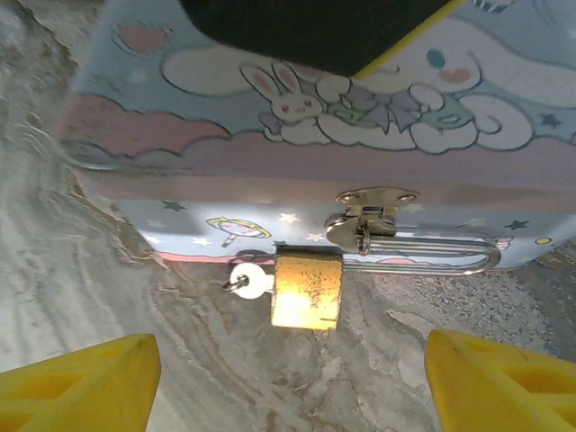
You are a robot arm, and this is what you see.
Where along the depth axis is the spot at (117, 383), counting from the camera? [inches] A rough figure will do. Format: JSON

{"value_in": 3}

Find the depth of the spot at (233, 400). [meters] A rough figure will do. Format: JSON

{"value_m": 0.13}

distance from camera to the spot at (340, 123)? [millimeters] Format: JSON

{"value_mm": 96}

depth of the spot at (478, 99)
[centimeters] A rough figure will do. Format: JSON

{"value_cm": 10}

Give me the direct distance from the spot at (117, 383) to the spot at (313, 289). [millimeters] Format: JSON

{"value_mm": 70}

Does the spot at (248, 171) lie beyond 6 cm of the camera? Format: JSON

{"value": true}

